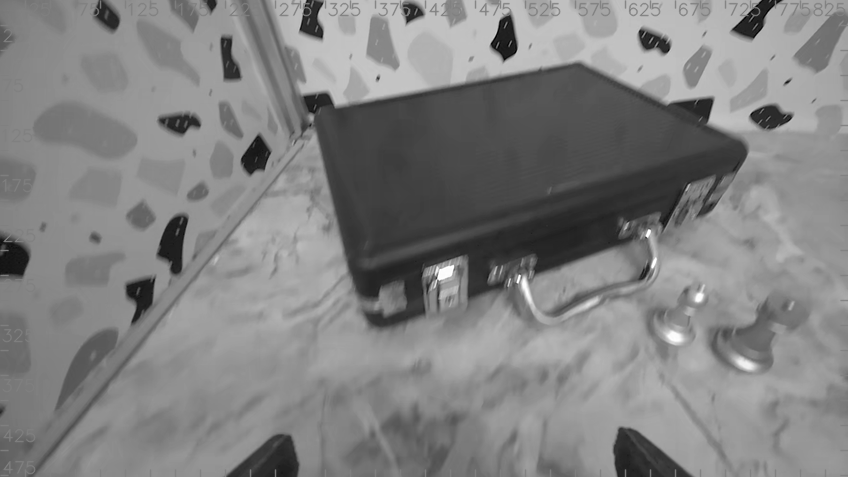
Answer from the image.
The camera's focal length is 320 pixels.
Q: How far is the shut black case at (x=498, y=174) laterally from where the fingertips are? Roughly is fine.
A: 3 centimeters to the right
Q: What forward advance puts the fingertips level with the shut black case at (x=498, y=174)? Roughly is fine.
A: 15 centimeters
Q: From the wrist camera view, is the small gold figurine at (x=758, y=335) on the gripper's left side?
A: No
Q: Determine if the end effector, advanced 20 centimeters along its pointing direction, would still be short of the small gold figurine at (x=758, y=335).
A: No
